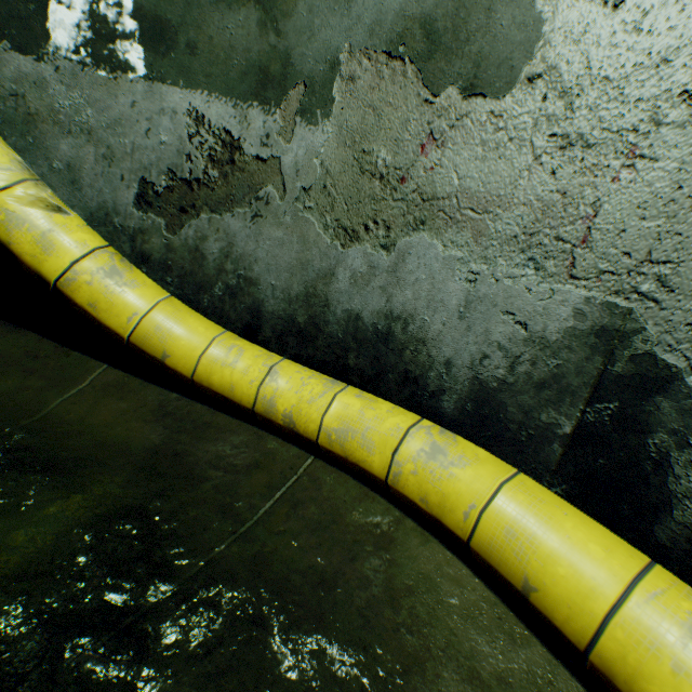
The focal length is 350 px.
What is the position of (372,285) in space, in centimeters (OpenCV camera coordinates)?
(17, -37, 216)

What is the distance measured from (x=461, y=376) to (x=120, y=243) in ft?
8.47

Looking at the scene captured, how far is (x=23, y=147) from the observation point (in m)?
2.39

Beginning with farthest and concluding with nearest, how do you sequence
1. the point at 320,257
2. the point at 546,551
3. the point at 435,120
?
the point at 320,257, the point at 435,120, the point at 546,551

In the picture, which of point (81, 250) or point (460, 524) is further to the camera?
point (81, 250)

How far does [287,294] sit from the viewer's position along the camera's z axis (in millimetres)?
2434

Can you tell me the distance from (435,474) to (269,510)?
87 centimetres

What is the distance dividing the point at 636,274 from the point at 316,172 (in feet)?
5.87

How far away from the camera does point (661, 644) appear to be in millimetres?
972

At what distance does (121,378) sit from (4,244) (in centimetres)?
98

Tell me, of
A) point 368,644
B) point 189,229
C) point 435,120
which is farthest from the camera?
point 189,229

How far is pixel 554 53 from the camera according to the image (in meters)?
1.53

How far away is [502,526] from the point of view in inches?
52.4

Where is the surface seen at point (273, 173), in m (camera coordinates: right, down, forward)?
(-0.48, -1.14, 2.29)

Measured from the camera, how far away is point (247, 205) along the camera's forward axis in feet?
7.83

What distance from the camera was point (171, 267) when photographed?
258 cm

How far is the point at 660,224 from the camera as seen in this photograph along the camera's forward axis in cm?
131

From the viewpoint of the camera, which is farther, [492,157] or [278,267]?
[278,267]

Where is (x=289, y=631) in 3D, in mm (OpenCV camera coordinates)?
(-217, 1094, 1323)

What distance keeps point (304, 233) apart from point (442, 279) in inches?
38.9

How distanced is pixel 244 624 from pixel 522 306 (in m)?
1.80

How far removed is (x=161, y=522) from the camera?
1.64 m

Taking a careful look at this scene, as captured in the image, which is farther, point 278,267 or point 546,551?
point 278,267
